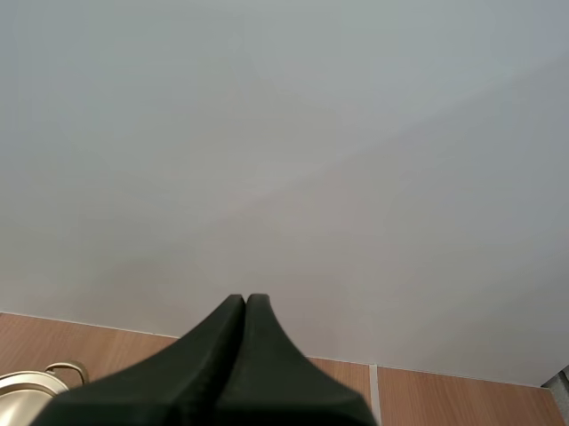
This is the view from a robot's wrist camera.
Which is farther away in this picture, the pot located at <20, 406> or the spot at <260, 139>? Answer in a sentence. Depth comparison of the pot located at <20, 406> and the spot at <260, 139>: the farther is the pot located at <20, 406>.
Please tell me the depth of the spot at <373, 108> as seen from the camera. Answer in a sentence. From the lens, the spot at <373, 108> is about 28.9 centimeters away.
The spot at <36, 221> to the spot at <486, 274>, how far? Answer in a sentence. A string stretched from the spot at <36, 221> to the spot at <486, 274> would measure 53.3 centimeters.
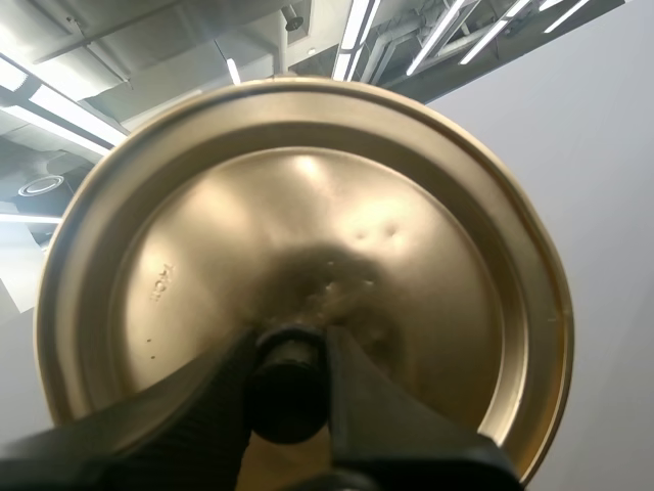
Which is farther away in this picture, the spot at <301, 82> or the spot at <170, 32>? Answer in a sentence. Depth comparison of the spot at <301, 82> and the spot at <170, 32>: the farther is the spot at <170, 32>.
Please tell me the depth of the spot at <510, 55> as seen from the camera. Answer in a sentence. From the lens, the spot at <510, 55> is about 447.2 centimeters away.
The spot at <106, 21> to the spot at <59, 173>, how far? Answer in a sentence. A string stretched from the spot at <106, 21> to the spot at <59, 173> would measure 159.6 centimeters.
